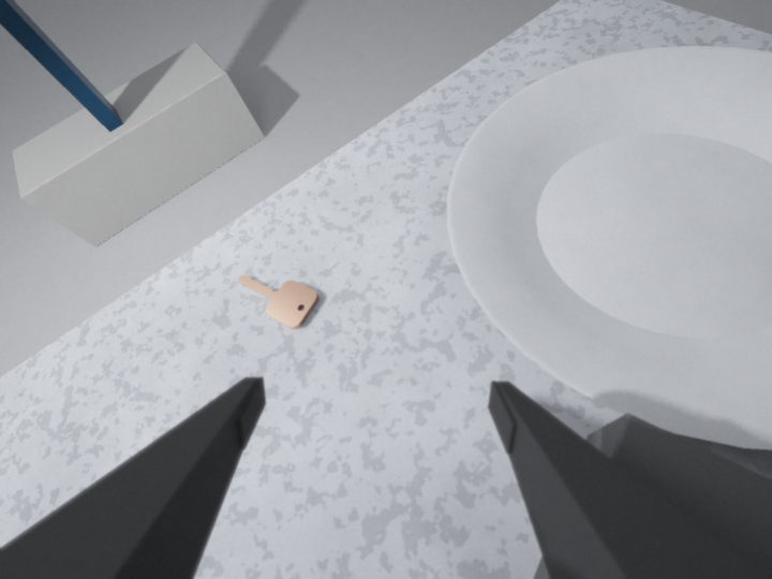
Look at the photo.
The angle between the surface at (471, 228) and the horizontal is 28 degrees.
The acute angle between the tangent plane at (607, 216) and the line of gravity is 90 degrees.
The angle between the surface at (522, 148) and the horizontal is 28 degrees.
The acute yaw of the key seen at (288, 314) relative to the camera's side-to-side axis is 31 degrees.
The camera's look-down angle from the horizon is 59 degrees.
